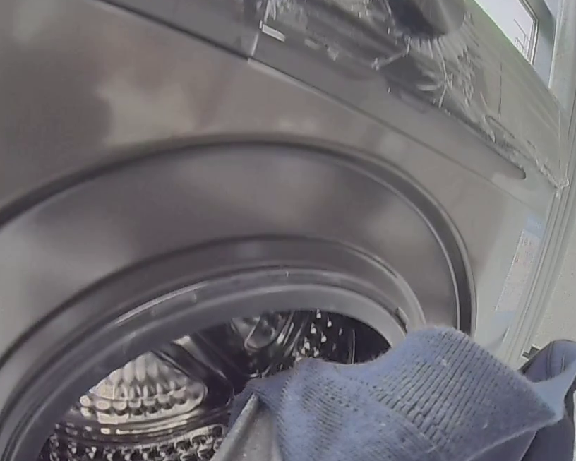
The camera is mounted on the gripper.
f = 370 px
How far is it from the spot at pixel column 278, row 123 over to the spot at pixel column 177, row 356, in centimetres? 44.6 cm.
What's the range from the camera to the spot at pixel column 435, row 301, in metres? 0.286 m.
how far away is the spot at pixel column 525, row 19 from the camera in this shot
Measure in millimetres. 1580 mm.
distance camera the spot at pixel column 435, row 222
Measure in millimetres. 248 mm.
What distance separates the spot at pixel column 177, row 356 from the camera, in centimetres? 51.0 cm.
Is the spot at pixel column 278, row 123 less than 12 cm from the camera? No.
